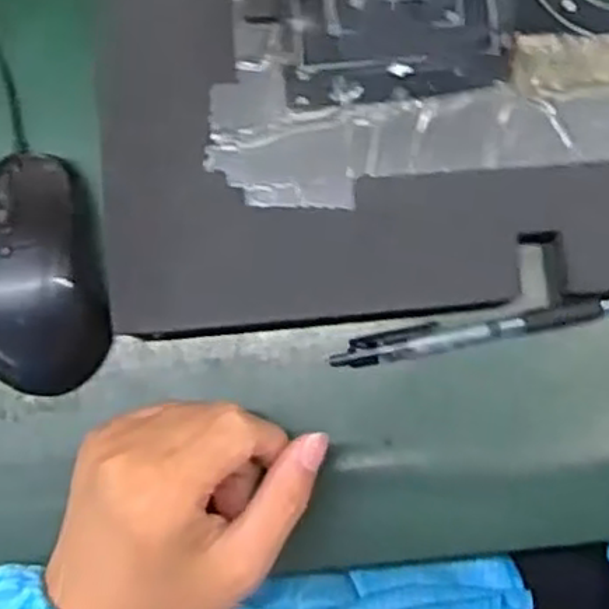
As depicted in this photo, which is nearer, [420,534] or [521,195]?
[521,195]

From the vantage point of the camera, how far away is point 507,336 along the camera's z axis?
1.362 ft

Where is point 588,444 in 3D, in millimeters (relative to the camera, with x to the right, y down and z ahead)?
(134, 66, 422)

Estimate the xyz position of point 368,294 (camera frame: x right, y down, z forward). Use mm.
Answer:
(29, -4, 409)

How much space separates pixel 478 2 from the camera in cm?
41.0

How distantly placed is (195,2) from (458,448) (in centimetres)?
24.0

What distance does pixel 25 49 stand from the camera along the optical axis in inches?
18.04

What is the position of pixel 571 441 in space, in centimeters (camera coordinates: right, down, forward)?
(12.6, 6.5, 42.2)

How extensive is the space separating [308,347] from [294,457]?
70 mm

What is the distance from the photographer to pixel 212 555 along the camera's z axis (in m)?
0.367

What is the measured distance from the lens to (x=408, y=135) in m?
0.408

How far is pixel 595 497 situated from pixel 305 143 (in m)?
0.218

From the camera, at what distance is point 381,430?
423 millimetres

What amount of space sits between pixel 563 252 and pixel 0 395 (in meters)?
0.270

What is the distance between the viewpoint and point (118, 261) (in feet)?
1.353

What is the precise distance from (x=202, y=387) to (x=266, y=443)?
6.9 centimetres

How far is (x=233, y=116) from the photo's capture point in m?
0.415

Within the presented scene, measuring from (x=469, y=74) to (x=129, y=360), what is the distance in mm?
208

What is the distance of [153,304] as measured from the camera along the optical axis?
0.411 metres
